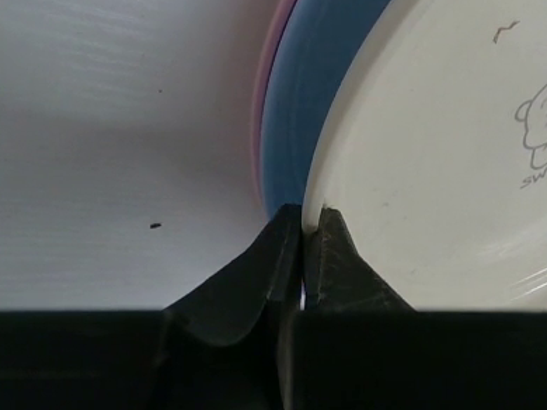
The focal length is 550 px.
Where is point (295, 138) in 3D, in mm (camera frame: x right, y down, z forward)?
(8, -23, 188)

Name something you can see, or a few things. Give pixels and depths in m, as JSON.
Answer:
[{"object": "pink plate", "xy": [258, 108], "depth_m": 0.193}, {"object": "blue plate", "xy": [355, 13], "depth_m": 0.170}]

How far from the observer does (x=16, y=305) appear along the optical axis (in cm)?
20.4

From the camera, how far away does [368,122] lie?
0.14m

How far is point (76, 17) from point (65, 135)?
3.7 centimetres

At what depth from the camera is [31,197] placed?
18.3 cm

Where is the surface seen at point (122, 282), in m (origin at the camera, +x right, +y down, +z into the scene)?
(-0.056, 0.029, 0.215)

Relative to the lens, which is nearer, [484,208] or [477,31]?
[477,31]

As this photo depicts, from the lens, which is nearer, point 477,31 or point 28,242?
point 477,31

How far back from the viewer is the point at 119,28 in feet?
0.53

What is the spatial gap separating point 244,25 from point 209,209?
0.07 metres

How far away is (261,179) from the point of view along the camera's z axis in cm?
20.1

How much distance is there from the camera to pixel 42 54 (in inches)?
6.25

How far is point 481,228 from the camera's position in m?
0.19

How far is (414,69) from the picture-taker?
131mm

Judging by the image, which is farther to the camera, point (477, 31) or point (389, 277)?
point (389, 277)

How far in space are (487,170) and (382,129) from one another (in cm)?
5.0
